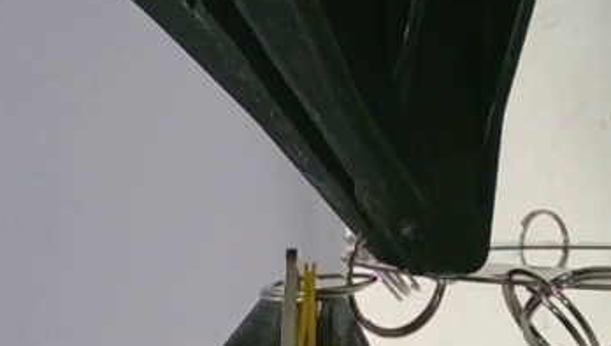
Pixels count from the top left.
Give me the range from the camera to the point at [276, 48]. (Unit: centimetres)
11.2 cm

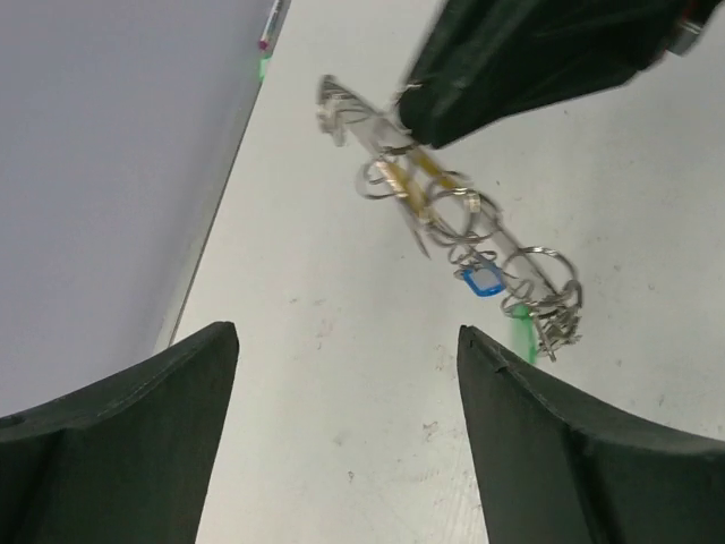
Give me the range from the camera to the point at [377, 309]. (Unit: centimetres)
54.5 cm

